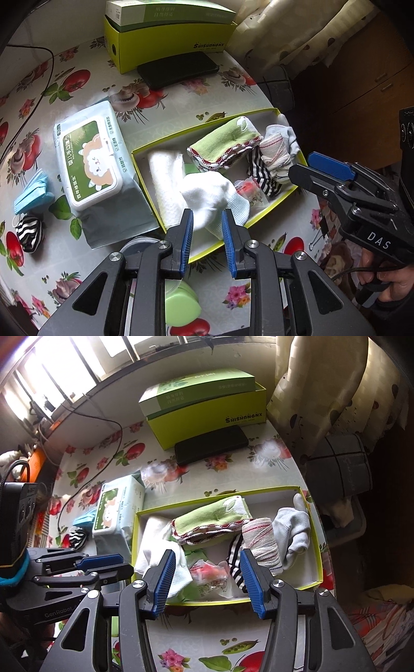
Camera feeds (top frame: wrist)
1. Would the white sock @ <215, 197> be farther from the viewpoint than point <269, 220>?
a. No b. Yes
a.
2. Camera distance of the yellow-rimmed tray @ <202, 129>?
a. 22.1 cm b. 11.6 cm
a.
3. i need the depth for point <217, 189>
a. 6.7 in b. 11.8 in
a.
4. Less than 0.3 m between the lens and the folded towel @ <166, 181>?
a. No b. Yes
b.
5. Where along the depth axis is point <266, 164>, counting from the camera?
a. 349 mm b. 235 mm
b.
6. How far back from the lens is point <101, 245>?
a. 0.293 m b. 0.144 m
b.
